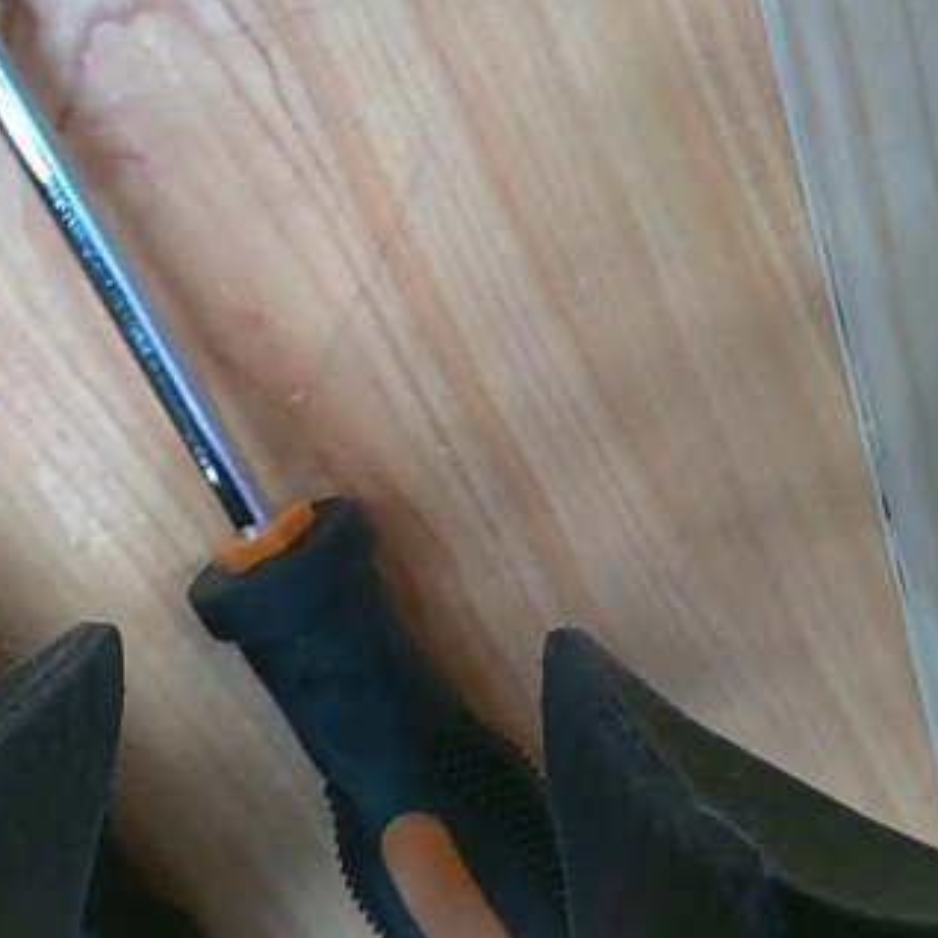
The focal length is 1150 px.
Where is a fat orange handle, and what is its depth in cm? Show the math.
Position in the image: (440, 815)
Opposite edges: (339, 851), (517, 753)
Size in pixels = √((517 - 339)² + (851 - 753)²) = 203 px
Actual size ≈ 2.8 cm
Depth = focal length · actual size / size in pixels = 1150 · 2.8 / 203 = 15.9 cm
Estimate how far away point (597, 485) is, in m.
0.159
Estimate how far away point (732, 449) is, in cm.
15.7
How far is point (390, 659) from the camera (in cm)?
14.7
